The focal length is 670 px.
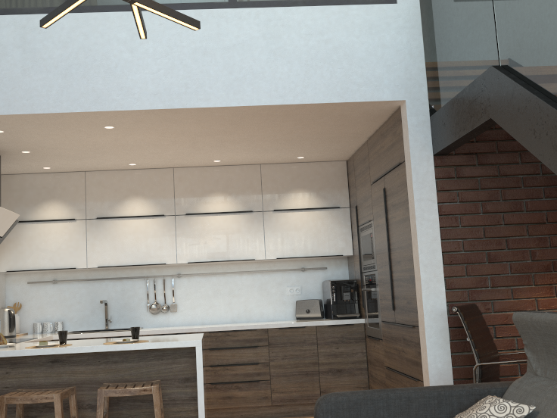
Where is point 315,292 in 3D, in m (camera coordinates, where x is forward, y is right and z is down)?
(6.85, 0.37, 0.85)

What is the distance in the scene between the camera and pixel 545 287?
460 cm

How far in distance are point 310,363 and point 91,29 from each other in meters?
3.48

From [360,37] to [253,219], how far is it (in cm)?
241

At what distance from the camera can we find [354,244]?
6559mm

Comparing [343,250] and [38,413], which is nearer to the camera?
[38,413]

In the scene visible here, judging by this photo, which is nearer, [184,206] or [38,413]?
[38,413]

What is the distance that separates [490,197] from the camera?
183 inches

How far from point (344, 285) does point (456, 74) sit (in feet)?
8.89

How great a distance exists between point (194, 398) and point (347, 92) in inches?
91.9

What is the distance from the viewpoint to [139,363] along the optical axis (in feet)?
14.8

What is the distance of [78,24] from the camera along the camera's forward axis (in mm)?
4529

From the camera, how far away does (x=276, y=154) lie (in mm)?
6253

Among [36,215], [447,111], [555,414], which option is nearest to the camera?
[555,414]

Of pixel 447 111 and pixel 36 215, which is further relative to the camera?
pixel 36 215

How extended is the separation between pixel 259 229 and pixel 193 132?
1.64 metres

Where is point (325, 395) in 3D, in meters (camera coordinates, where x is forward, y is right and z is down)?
(3.13, 0.21, 0.86)

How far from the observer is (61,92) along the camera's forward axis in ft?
14.6

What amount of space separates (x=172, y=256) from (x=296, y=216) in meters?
1.26

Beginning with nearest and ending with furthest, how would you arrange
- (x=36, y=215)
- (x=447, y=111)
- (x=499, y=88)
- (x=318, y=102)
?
(x=499, y=88), (x=447, y=111), (x=318, y=102), (x=36, y=215)

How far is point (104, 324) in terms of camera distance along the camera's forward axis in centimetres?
662

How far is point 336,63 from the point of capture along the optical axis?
4.67 metres

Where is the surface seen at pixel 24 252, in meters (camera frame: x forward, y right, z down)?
(6.32, -2.43, 0.42)
